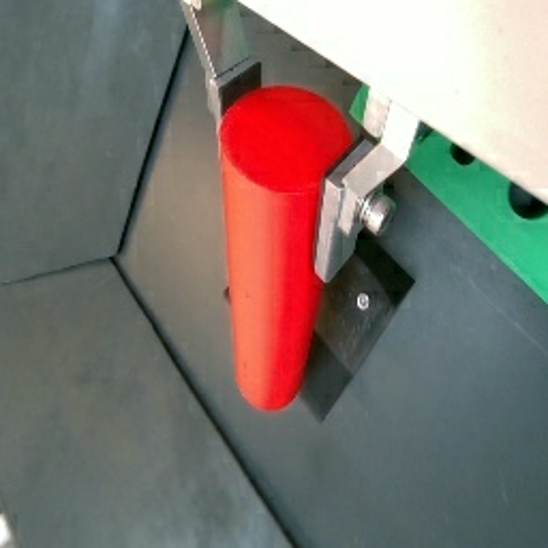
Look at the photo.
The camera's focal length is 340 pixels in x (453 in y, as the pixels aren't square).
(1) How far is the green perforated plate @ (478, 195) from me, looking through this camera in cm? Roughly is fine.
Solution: About 18 cm.
